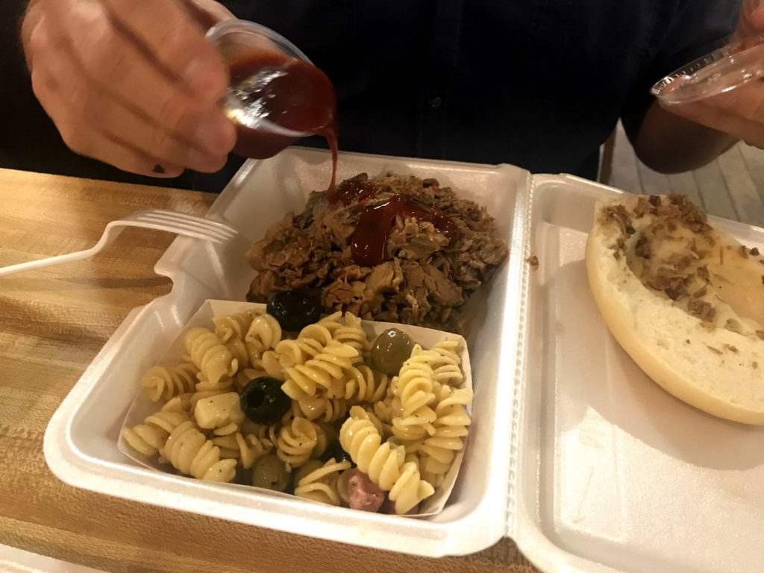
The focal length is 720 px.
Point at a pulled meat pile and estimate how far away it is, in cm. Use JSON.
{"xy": [405, 265], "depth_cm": 32.7}
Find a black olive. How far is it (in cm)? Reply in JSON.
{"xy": [294, 310], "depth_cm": 31.5}
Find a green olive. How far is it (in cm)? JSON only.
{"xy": [391, 351], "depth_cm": 29.9}
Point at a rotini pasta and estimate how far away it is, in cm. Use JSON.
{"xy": [314, 413], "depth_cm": 28.9}
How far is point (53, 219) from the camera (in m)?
0.392
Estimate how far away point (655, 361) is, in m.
0.294
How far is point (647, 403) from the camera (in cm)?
30.0
